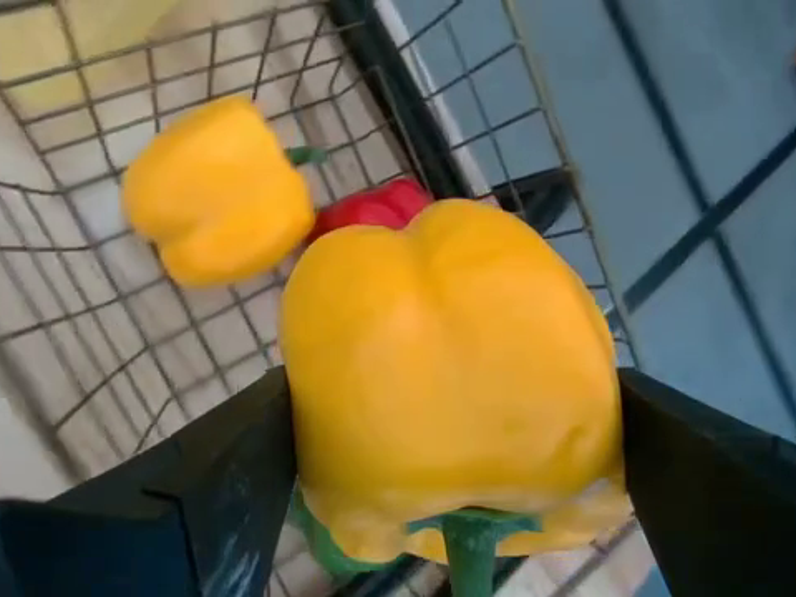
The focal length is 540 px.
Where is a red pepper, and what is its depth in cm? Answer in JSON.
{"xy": [383, 206], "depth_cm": 26.4}
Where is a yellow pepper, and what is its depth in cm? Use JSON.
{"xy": [218, 199], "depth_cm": 22.4}
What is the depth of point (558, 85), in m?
1.53
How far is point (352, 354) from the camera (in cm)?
8.9
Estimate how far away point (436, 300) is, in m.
0.09
